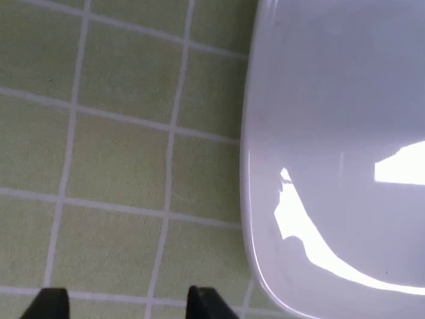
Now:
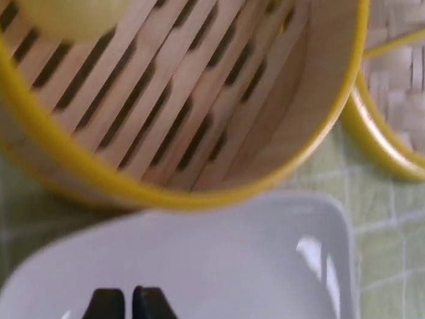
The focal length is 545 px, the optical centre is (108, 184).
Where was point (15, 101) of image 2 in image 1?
out of view
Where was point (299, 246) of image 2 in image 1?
out of view
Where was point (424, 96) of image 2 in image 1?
out of view
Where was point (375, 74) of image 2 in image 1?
out of view
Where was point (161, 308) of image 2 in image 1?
on the gripper
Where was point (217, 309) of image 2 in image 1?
out of view
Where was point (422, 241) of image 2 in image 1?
out of view
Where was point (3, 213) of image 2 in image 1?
out of view
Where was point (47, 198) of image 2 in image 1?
out of view
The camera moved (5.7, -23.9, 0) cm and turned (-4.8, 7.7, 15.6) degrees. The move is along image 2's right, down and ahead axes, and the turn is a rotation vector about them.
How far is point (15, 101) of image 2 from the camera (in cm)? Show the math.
Match in image 1: out of view, so can't triangulate
Depth: about 20.3 cm
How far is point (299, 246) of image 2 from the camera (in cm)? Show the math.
Match in image 1: out of view, so can't triangulate
Depth: about 33.9 cm
